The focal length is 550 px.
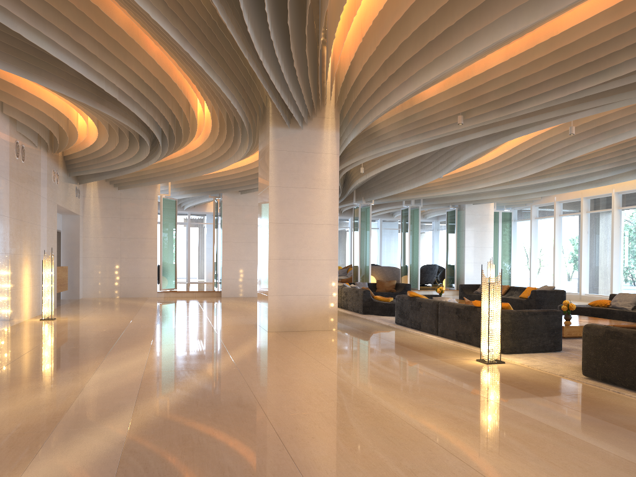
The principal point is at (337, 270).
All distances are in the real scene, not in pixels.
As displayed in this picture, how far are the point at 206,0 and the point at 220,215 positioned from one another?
13552 millimetres

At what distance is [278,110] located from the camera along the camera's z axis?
897 centimetres

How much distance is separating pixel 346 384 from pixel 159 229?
858 inches

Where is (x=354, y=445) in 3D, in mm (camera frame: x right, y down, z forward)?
(113, 1148, 3607)

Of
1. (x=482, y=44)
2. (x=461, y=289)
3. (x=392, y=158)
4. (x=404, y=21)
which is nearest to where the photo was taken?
(x=482, y=44)

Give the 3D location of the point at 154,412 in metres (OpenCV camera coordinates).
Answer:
(-1.44, 1.12, 4.34)

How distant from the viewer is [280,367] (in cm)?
625

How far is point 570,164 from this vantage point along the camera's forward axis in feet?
46.0

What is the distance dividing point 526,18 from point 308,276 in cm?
554

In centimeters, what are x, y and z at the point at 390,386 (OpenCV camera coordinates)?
(52, 113, 538)

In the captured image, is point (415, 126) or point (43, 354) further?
point (415, 126)

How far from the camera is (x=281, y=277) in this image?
31.2 ft

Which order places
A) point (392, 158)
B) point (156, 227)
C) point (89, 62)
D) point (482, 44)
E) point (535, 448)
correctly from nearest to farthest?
point (535, 448) → point (482, 44) → point (89, 62) → point (392, 158) → point (156, 227)

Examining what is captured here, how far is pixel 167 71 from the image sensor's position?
314 inches

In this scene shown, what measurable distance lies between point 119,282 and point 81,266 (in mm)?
1233

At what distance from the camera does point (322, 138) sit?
9685 mm

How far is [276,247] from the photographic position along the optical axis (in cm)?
948

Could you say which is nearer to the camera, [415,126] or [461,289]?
[415,126]

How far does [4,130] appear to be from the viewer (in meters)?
9.44

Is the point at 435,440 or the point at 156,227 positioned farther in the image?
the point at 156,227

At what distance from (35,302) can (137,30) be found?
7.16m

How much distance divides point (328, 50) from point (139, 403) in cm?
553

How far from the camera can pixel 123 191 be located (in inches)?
709
